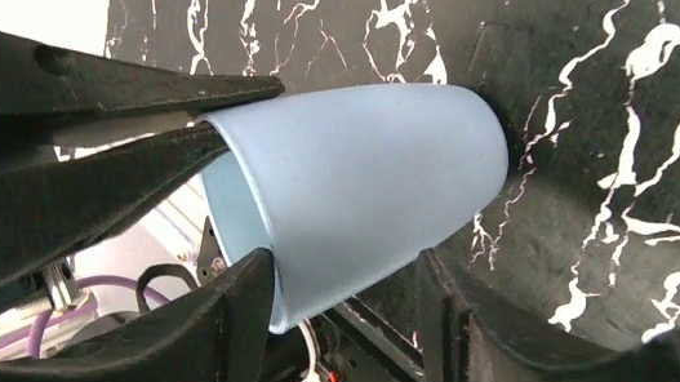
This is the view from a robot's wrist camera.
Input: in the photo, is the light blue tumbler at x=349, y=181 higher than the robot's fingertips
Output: yes
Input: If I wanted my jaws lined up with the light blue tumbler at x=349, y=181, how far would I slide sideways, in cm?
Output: right by 0.1
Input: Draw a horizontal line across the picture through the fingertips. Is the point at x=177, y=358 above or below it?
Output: below
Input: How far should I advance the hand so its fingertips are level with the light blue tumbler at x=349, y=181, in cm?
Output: 2.0
